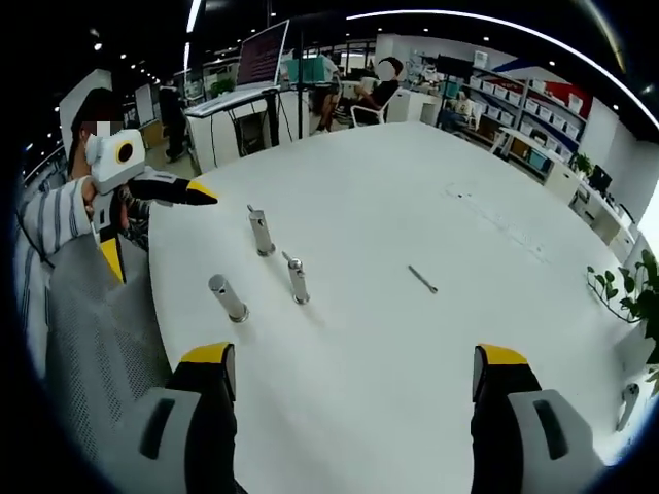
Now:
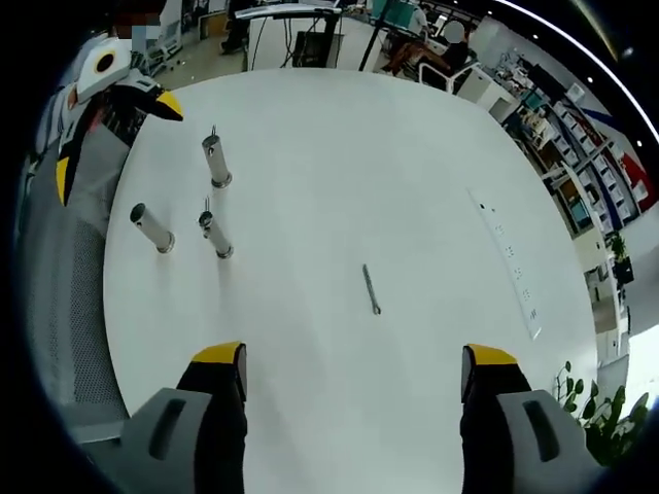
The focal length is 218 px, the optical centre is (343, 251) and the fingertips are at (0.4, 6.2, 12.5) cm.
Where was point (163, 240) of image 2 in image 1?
[240, 309]
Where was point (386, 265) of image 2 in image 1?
[422, 260]
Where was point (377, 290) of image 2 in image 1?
[427, 277]
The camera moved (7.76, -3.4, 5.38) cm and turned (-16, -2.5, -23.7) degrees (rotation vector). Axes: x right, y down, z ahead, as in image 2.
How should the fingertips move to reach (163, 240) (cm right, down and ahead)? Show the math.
Same point in image 1: (240, 309)
Lens distortion: too large to triangulate
Depth by eye ≈ 17.0 cm
Right of the camera ≈ -18.8 cm
Down from the camera ≈ -1.2 cm
From the fingertips = (right, down, depth) − fingertips = (-18.8, -1.2, 17.0) − (0.4, 6.2, 12.5) = (-19.2, -7.4, 4.5) cm
Between the fingers? no
